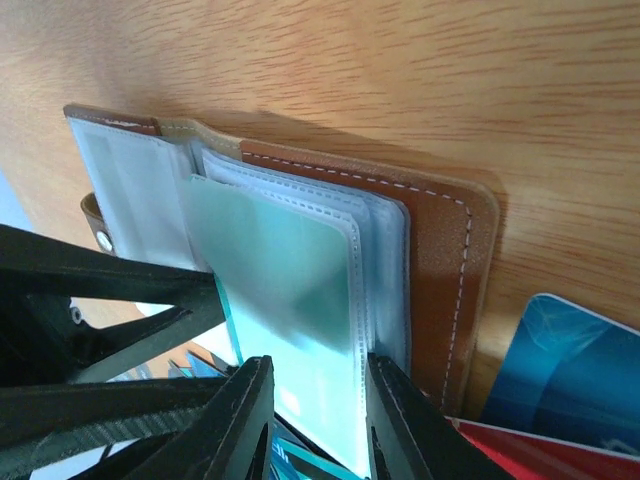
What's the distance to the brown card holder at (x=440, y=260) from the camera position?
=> approximately 7.3 cm
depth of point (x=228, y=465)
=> approximately 5.8 cm
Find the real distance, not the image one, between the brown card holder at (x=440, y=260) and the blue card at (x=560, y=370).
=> approximately 2.7 cm
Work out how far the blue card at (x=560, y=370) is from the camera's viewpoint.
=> approximately 6.6 cm
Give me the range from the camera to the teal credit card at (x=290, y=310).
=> approximately 10.5 cm
